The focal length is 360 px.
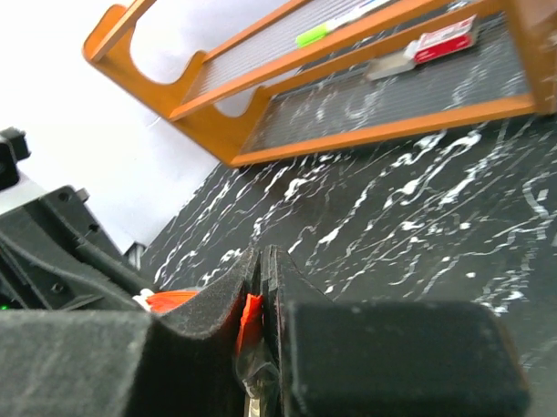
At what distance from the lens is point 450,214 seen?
1.125 feet

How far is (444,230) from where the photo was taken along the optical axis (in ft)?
1.113

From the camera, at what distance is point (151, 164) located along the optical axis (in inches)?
28.96

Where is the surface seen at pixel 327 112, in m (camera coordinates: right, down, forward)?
(0.078, -0.152, 0.568)

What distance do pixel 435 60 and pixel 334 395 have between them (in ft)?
1.692

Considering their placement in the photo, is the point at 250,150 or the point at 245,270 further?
the point at 250,150

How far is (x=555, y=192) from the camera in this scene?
0.950ft

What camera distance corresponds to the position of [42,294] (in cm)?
24.4

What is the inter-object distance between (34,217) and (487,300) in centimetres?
34.8

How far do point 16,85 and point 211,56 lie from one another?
0.323 meters

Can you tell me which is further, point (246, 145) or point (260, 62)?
point (246, 145)

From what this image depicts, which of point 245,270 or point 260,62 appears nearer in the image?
point 245,270

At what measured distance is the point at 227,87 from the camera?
46.8cm

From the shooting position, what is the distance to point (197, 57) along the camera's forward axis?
0.623 metres

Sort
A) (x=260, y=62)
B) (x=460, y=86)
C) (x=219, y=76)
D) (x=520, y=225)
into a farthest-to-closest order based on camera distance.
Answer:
(x=219, y=76) > (x=260, y=62) > (x=460, y=86) > (x=520, y=225)

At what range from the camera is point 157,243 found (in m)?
0.761

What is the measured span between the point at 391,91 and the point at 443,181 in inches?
7.05

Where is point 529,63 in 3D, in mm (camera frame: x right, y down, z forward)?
(198, -115, 278)

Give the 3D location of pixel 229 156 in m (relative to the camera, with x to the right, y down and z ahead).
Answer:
(-0.090, -0.096, 0.658)

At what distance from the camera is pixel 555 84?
31.6cm

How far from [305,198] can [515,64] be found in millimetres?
285

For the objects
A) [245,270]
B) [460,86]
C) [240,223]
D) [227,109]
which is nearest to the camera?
[245,270]

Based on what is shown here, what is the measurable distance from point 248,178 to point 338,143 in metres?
0.208
